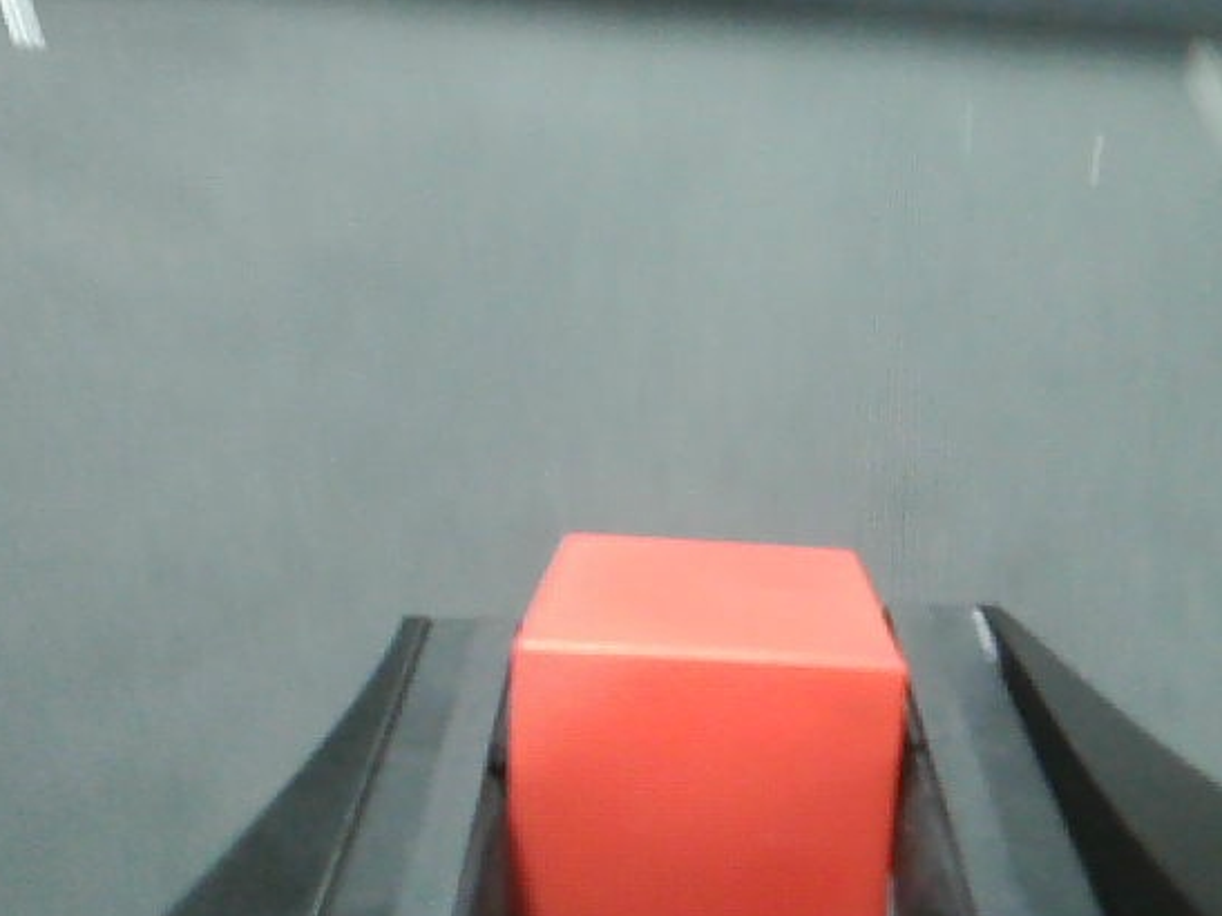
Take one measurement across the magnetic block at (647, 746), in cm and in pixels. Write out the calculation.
True span ≈ 3.4 cm
Edge pixels: (508, 746), (905, 746)
Span in the image = 905 − 508 = 397 px
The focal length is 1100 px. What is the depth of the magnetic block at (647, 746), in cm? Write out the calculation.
Depth = focal length × true span ÷ span in the image = 1100 × 3.4 ÷ 397 = 9.4 cm
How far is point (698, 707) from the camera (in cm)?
9.3
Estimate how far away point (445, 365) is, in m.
0.594
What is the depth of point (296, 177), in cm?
76.5
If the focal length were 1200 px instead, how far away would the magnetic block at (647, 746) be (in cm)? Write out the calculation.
Depth = focal length × true span ÷ span in the image = 1200 × 3.4 ÷ 397 = 10.3 cm
